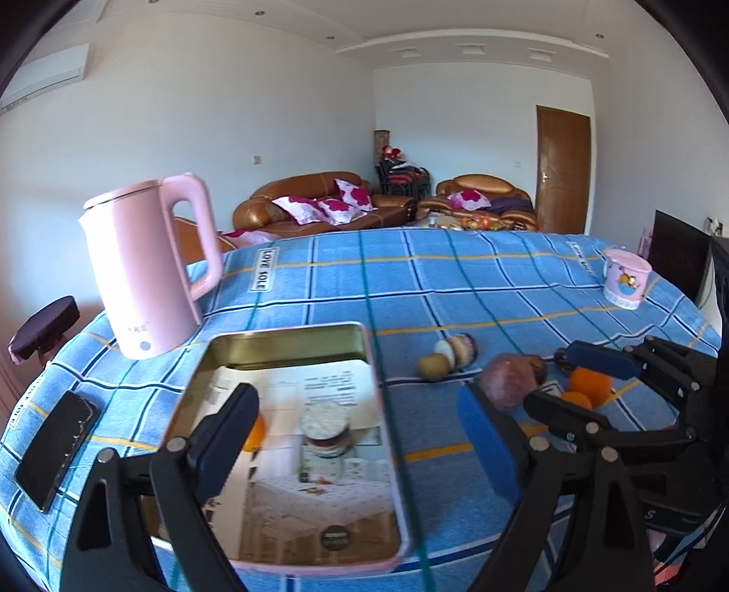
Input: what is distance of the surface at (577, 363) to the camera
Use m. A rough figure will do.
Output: Approximately 0.13 meters.
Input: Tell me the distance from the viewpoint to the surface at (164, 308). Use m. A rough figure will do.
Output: Estimated at 0.29 meters.
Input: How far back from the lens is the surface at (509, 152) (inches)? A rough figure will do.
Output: Somewhere near 125 inches.
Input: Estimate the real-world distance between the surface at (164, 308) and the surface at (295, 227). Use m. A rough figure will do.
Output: 1.96 meters
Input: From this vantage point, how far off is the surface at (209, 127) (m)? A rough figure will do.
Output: About 1.81 meters.
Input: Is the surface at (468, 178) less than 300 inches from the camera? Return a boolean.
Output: True
